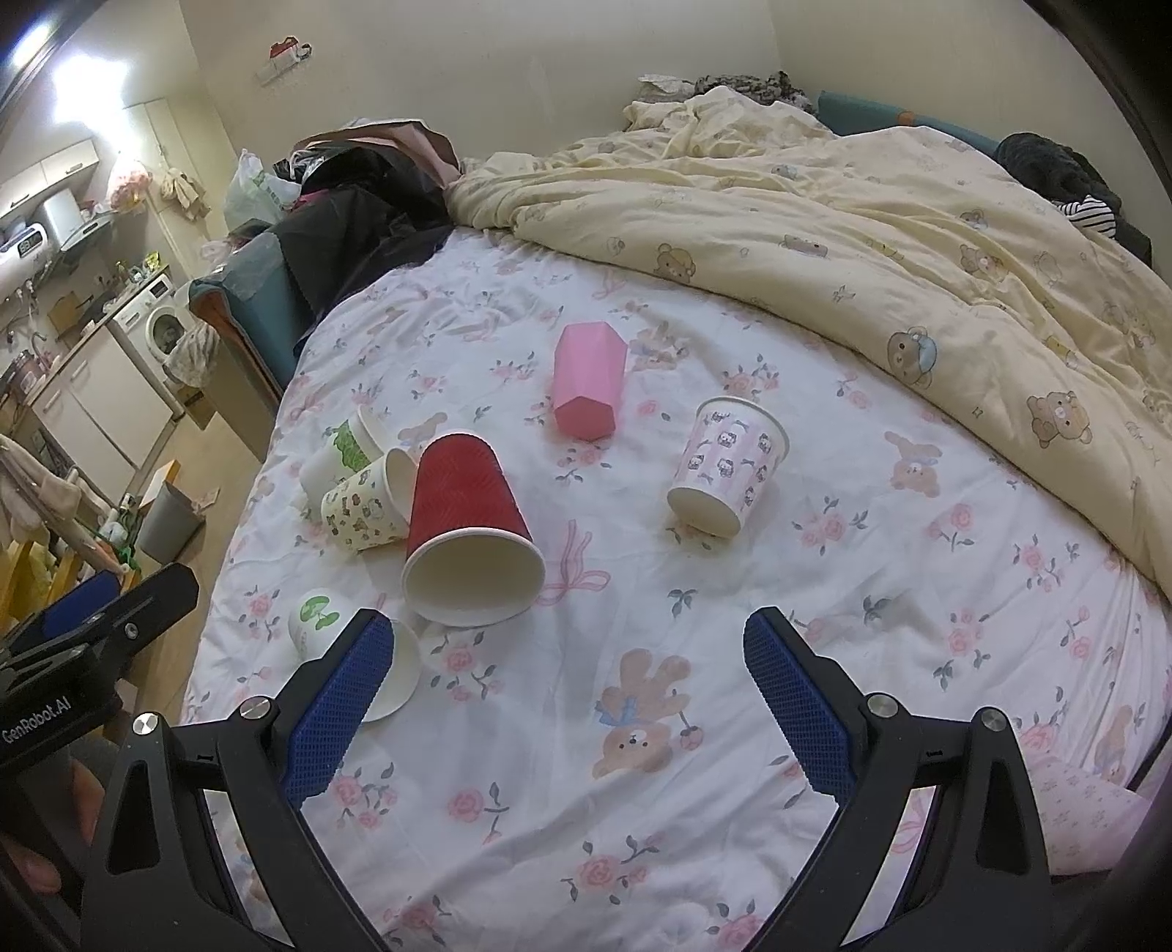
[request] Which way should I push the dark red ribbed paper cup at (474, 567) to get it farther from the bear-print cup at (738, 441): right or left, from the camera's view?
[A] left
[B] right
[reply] A
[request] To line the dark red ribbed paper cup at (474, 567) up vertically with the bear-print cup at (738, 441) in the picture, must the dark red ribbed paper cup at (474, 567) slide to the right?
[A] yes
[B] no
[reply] A
